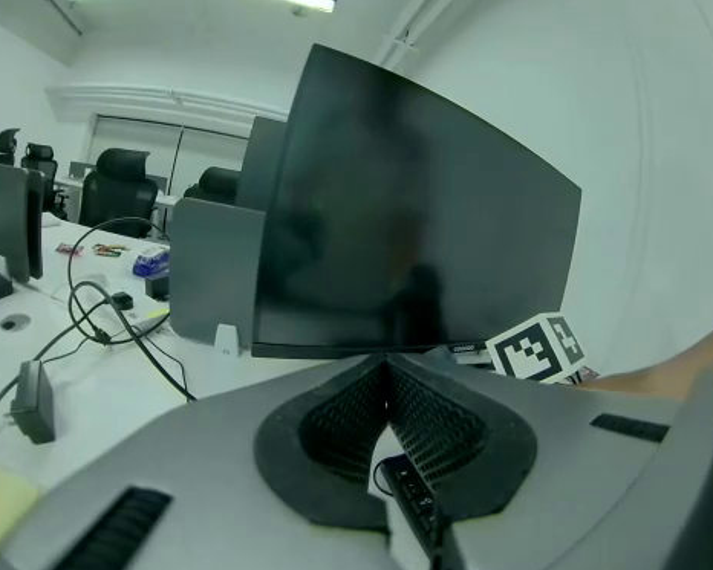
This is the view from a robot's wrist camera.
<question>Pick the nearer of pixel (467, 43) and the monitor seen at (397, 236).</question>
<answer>the monitor seen at (397, 236)</answer>
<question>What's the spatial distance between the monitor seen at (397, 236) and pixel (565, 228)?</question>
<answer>about 40.6 cm</answer>
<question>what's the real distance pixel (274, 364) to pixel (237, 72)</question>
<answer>about 360.0 cm</answer>
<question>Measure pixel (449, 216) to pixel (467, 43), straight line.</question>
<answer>about 211.1 cm</answer>
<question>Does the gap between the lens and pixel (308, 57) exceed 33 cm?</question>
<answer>no</answer>
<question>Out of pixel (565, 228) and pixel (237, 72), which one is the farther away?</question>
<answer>pixel (237, 72)</answer>
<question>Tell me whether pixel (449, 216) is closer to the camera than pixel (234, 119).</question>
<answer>yes</answer>
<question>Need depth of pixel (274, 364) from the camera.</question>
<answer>about 41.4 cm</answer>
